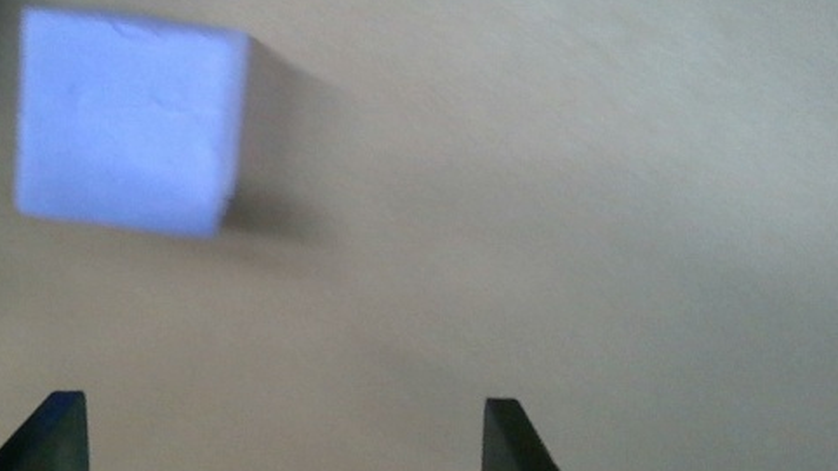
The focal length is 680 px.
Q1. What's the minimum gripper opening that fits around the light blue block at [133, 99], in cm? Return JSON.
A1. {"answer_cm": 6.2}

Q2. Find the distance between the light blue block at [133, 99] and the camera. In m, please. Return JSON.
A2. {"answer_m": 0.187}

